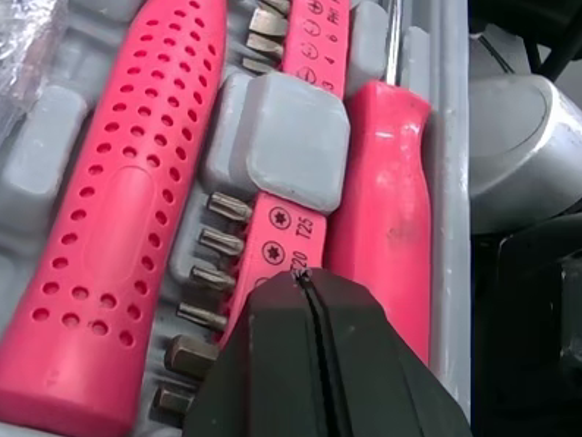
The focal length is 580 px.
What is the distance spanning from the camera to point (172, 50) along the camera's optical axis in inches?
4.47

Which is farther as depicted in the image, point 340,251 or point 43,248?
point 340,251

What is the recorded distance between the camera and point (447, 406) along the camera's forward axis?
6.4cm

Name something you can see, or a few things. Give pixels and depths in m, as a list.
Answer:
- slimmer pink driver (381, 204): 0.121 m
- bit strip (315, 32): 0.140 m

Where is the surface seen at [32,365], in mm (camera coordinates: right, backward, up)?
(-37, -79, -21)

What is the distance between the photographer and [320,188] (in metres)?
0.115

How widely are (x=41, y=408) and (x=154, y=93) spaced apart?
5.9cm

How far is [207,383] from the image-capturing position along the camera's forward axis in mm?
72

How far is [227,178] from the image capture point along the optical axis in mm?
112

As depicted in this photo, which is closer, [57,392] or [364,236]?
[57,392]

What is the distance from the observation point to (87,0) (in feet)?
0.392

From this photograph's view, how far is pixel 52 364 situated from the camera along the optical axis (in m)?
0.079

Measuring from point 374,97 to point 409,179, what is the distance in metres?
0.021

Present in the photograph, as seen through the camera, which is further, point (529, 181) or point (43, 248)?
point (529, 181)

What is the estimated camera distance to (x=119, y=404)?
0.268 feet

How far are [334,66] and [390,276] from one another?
54mm

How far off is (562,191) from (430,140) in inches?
5.18

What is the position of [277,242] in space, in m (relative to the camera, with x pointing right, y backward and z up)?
(-0.003, -0.108, -0.005)
